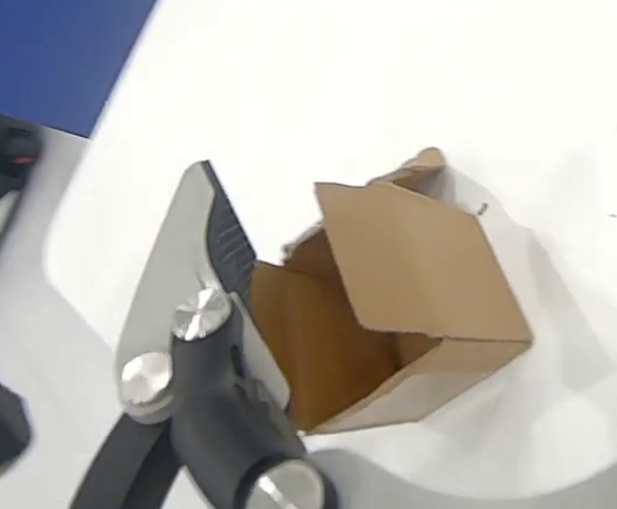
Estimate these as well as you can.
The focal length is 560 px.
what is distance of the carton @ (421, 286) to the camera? 9.2 inches
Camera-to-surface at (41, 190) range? 97.5 inches
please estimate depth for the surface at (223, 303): 3.7 inches
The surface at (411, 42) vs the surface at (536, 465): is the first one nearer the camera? no
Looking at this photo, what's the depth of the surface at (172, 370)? 3.5 inches
